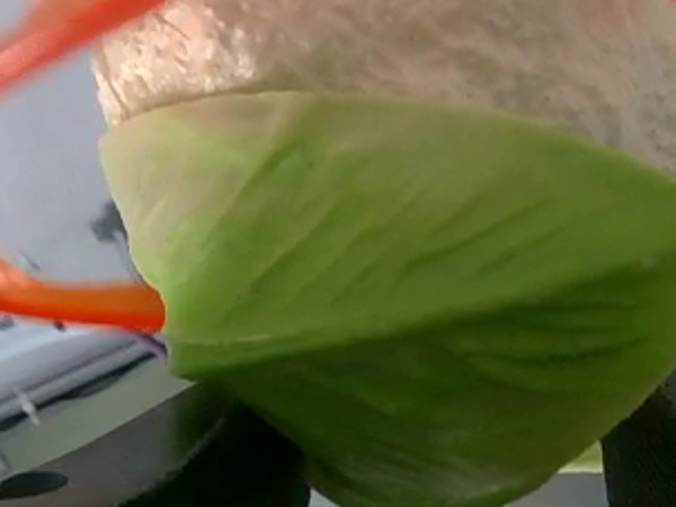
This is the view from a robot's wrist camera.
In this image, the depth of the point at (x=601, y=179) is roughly 8.7 cm.
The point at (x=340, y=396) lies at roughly 9.6 cm from the camera.
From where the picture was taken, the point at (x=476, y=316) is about 8.8 cm away.
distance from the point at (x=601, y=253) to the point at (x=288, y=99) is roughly 3.7 cm
